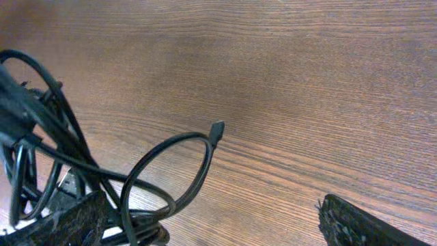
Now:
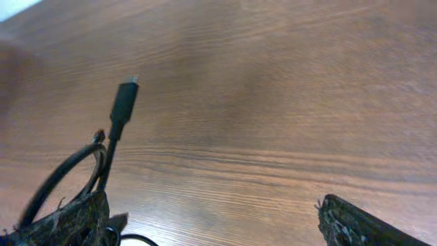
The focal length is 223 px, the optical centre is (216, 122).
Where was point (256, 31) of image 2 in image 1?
[286, 26]
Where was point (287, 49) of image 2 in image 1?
[314, 52]
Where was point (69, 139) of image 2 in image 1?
[68, 94]
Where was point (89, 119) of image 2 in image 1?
[92, 79]
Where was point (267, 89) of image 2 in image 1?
[285, 88]
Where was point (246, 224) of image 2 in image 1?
[236, 215]
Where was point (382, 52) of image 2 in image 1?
[409, 76]
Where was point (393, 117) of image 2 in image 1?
[405, 142]
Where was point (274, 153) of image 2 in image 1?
[279, 152]
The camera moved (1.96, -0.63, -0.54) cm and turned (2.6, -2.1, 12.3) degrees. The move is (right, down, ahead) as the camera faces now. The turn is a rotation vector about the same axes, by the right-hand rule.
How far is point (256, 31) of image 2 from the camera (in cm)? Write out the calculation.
Match in image 1: (286, 26)
Lens distortion: small
Without the rotation = (286, 26) rotated by (-2.6, 2.1, -12.3) degrees = (273, 23)
Disparity in x = 273 - 256 = 17 px
Pixels from centre = 273 - 216 = 57 px
Depth = (focal length * move right - pixels from centre * move ahead) / disparity = (223 * 1.96 - 57 * (-0.54)) / 17 = (437.08 - (-30.78)) / 17 = 467.86 / 17 = 27.5 cm
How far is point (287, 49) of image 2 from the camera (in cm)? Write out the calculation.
Match in image 1: (314, 52)
Lens distortion: small
Without the rotation = (314, 52) rotated by (-2.6, 2.1, -12.3) degrees = (306, 42)
Disparity in x = 306 - 287 = 19 px
Pixels from centre = 306 - 216 = 90 px
Depth = (focal length * move right - pixels from centre * move ahead) / disparity = (223 * 1.96 - 90 * (-0.54)) / 19 = (437.08 - (-48.6)) / 19 = 485.68 / 19 = 25.6 cm
